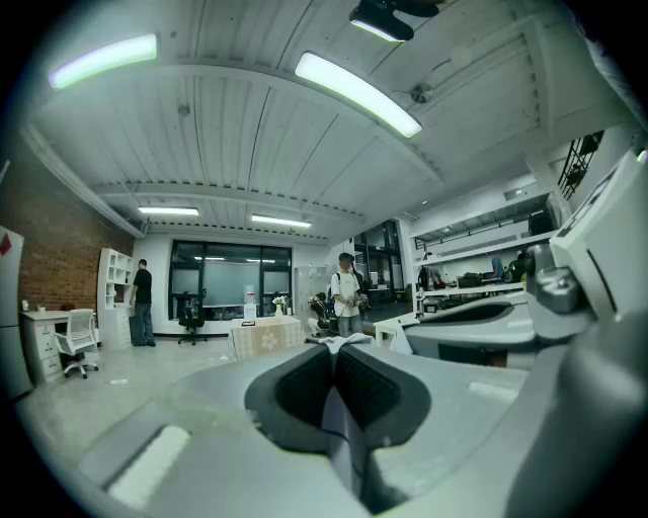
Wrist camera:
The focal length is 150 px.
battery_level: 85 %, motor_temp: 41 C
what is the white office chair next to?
It's next to a white desk with drawers.

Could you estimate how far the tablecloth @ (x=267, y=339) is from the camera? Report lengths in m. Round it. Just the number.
1.5

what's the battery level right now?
The battery level is 85 %.

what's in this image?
A fisheye view of a bright workshop or office room with two people standing, desks, chairs, shelves and part of the robot's gripper in the foreground.

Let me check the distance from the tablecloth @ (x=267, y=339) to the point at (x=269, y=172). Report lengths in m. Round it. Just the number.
2.2

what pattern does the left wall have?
brown brick pattern

